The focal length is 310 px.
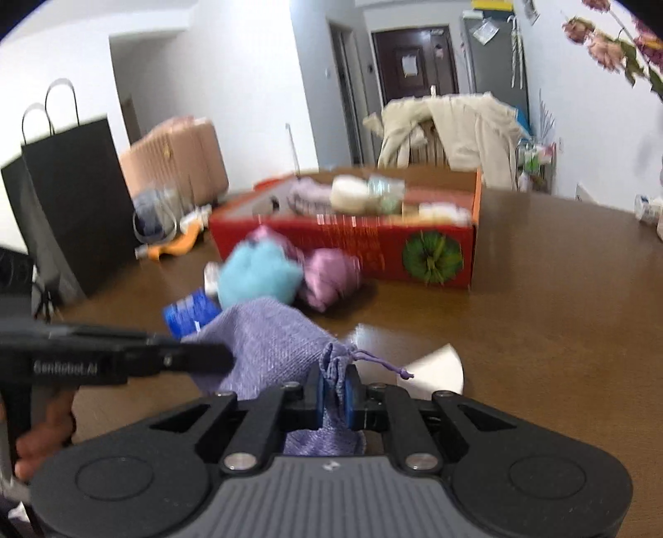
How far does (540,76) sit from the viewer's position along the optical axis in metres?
1.326

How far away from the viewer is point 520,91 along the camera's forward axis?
1.881 metres

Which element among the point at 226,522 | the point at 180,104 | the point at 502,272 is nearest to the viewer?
the point at 226,522

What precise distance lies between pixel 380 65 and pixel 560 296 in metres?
4.845

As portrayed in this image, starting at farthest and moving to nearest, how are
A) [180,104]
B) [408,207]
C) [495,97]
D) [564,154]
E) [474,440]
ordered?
1. [180,104]
2. [495,97]
3. [564,154]
4. [408,207]
5. [474,440]

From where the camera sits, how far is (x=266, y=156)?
291.7 cm

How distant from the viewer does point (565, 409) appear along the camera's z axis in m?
0.155

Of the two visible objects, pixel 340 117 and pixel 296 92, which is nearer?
pixel 296 92

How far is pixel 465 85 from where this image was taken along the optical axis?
325.0cm

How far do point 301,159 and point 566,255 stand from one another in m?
2.883

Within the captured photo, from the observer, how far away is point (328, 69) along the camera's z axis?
2629 millimetres

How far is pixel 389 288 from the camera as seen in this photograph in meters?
0.304

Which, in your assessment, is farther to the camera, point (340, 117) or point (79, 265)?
point (340, 117)

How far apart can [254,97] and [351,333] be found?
3150 millimetres

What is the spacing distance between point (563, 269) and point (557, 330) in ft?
0.369

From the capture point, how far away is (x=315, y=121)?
2.603 metres

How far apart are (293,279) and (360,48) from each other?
4.511 metres

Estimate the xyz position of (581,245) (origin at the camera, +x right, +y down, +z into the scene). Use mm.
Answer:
(336, -73, 313)

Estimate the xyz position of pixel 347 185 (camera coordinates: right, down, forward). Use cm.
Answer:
(2.0, -16.9, 43.4)

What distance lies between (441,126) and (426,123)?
0.210ft

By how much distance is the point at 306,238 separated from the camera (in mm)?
320

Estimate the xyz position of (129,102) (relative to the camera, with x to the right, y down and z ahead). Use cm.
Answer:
(-298.9, -288.5, 305.3)
